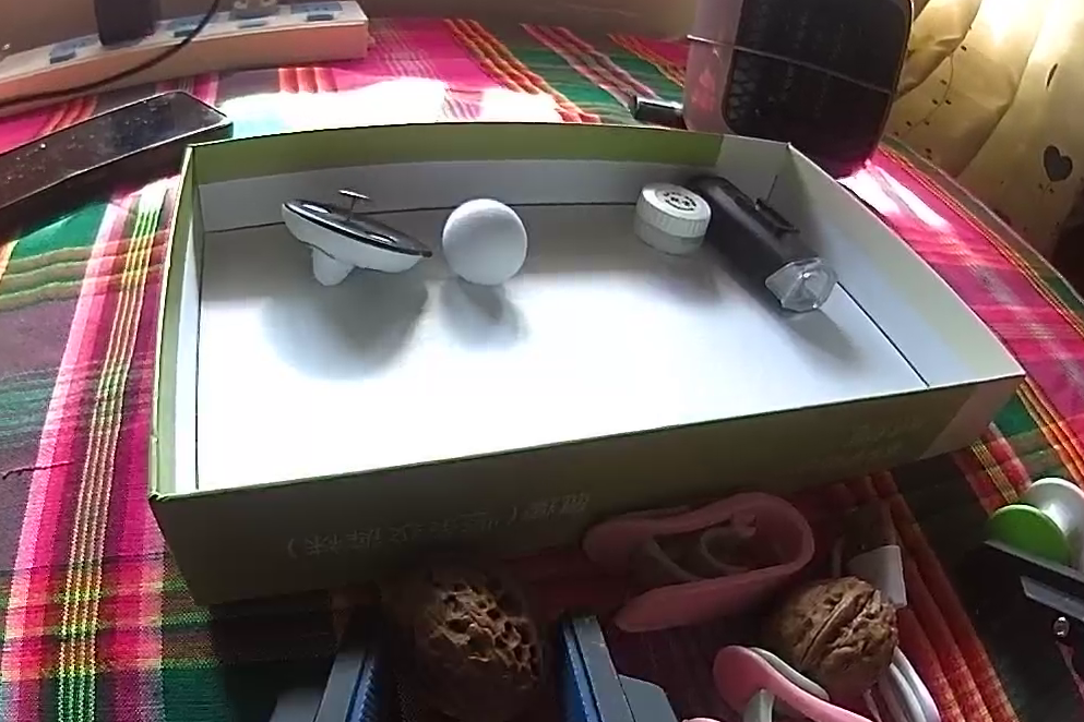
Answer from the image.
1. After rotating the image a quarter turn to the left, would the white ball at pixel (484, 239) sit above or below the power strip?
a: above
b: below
a
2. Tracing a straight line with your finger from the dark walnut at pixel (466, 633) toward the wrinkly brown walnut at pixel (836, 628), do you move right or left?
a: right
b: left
a
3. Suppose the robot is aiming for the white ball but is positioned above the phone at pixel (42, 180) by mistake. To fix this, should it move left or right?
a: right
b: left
a
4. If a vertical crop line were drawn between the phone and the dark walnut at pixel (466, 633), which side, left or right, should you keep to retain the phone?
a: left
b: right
a
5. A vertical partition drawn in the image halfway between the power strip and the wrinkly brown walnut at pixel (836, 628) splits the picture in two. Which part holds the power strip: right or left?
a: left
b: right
a
